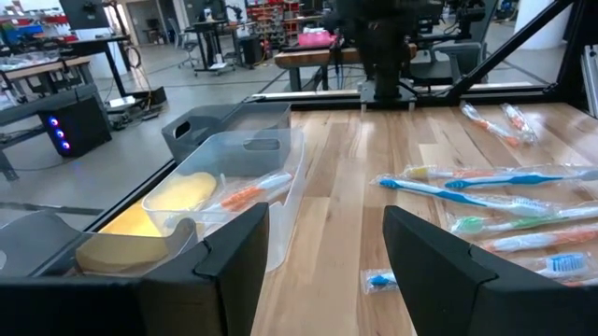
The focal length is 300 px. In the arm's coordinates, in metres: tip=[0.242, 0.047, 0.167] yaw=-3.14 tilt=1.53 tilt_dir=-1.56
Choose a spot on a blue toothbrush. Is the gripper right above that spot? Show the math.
Blue toothbrush: pixel (526, 208)
Where the gripper would land: below the picture
Offset right in the picture ~ 0.220 m
Offset up in the picture ~ 0.192 m
Picture right, in the arm's axes = (cos(yaw), sin(yaw)) = (cos(-3.14), sin(-3.14)) = (-1.000, -0.002)
Picture up, in the arm's axes = (-sin(yaw), cos(yaw)) = (0.002, -1.000)
Move = offset right * picture right + offset up * picture up = 0.220 * (-1.000, -0.002) + 0.192 * (0.002, -1.000) = (-0.220, -0.192) m
Goal = tip + move = (0.242, 0.047) + (-0.220, -0.192) = (0.022, -0.145) m
Length of the move = sqrt((-0.220)**2 + (-0.192)**2) = 0.292 m
Lined up (within 0.02 m)? 0.292 >= 0.02, so no
